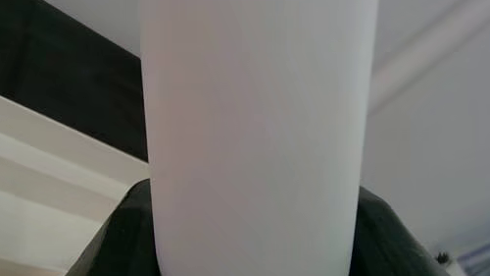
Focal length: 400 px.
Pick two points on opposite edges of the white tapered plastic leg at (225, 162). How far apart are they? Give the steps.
Actual span ≈ 3.2 cm
Edges: (150, 162), (360, 162)
Span in pixels = 360 − 150 = 210 px
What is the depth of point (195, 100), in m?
0.057
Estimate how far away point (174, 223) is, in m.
0.061
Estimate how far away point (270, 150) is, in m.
0.056
